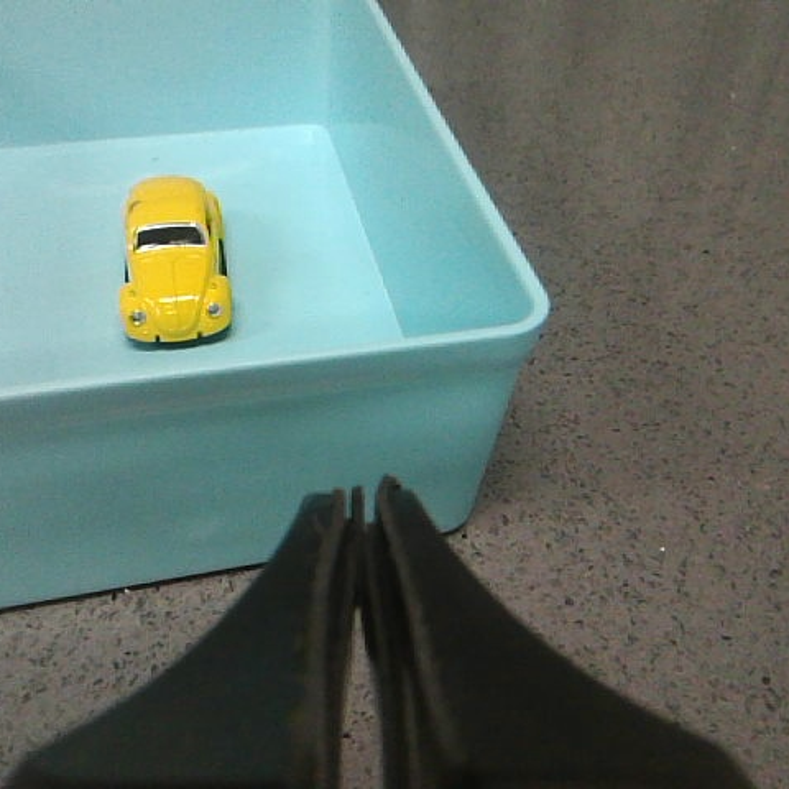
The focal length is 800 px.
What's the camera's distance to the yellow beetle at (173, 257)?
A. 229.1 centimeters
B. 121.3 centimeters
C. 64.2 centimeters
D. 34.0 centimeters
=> D
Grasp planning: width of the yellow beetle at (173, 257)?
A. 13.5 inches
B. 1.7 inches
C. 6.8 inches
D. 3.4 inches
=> B
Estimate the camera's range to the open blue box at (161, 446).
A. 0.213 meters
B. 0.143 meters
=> A
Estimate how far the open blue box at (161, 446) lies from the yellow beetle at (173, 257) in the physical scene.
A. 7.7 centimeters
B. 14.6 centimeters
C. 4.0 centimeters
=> B
